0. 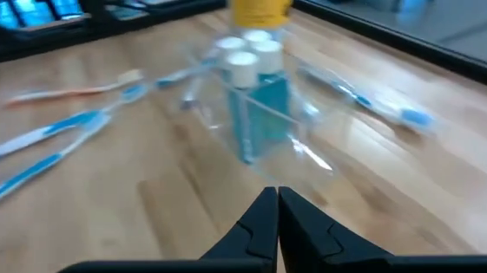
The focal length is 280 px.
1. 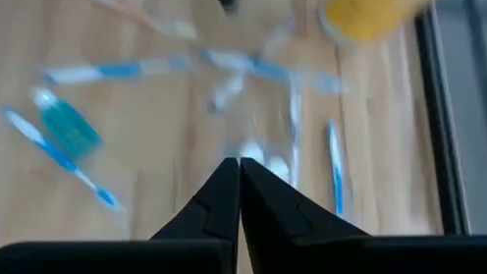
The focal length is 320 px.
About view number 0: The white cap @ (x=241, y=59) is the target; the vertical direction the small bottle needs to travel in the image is up.
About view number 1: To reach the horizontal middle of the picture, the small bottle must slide right.
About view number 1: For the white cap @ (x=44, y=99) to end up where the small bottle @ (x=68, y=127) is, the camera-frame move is 3 cm to the right, 3 cm down and 0 cm back.
